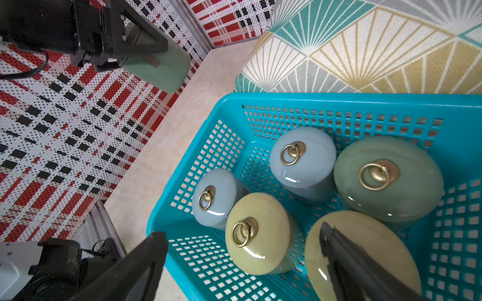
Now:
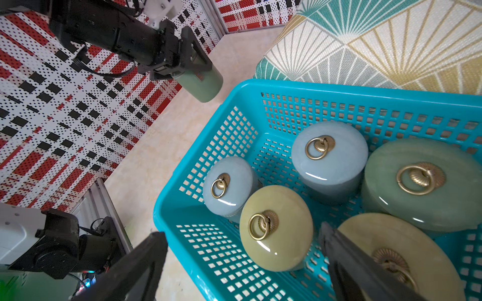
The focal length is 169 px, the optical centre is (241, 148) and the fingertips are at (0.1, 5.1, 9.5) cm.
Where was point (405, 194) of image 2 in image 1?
[367, 191]
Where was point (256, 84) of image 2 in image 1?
[236, 98]
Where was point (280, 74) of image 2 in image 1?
[256, 87]
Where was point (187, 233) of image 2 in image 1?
[179, 247]
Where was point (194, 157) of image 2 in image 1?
[182, 172]
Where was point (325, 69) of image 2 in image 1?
[294, 79]
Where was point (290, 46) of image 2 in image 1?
[262, 61]
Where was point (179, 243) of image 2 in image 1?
[171, 257]
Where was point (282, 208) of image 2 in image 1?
[262, 214]
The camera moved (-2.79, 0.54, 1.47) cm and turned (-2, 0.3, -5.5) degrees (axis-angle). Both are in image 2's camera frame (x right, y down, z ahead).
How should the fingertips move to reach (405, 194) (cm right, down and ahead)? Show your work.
Match in image 1: (367, 191)
Lens distortion: small
Without the rotation = (367, 191) rotated by (2, -0.3, 5.5) degrees = (360, 196)
Shift in x = 360 - 405 = -45 px
Pixels from centre = 360 - 241 = 119 px
Depth = (focal length * move right - pixels from centre * move ahead) / shift = (169 * (-2.79) - 119 * 1.47) / (-45) = (-471.51 - 174.93) / (-45) = -646.44 / (-45) = 14.4 cm
Right of the camera: about 14.0 cm
Down from the camera: about 3.7 cm
Offset = (right, down, depth) - fingertips = (14.0, 3.7, 14.4) - (0.1, 5.1, 9.5) = (13.9, -1.4, 4.9) cm
Between the fingers? no
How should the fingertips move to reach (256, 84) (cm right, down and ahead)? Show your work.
Match in image 1: (236, 98)
Lens distortion: small
Without the rotation = (236, 98) rotated by (2, -0.3, 5.5) degrees = (240, 91)
Shift in x = 240 - 256 = -16 px
Pixels from centre = 240 - 241 = -1 px
Depth = (focal length * move right - pixels from centre * move ahead) / shift = (169 * (-2.79) - (-1) * 1.47) / (-16) = (-471.51 - (-1.47)) / (-16) = -470.04 / (-16) = 29.4 cm
Right of the camera: about 2.5 cm
Down from the camera: about -10.4 cm
Offset = (right, down, depth) - fingertips = (2.5, -10.4, 29.4) - (0.1, 5.1, 9.5) = (2.4, -15.5, 19.9) cm
Between the fingers? no
